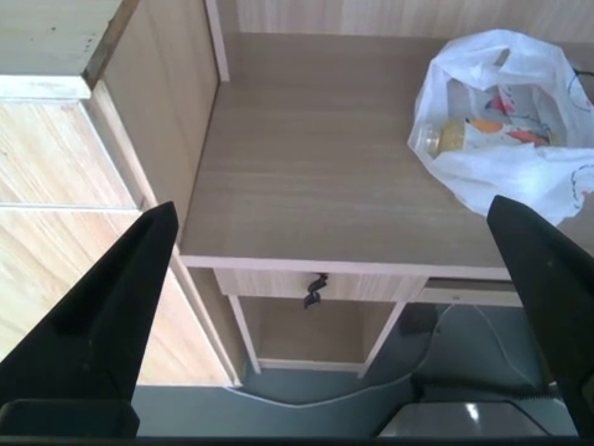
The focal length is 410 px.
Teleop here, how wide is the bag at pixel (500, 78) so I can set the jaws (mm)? Approximately 266 millimetres.
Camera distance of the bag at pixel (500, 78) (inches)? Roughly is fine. Maybe 24 inches.
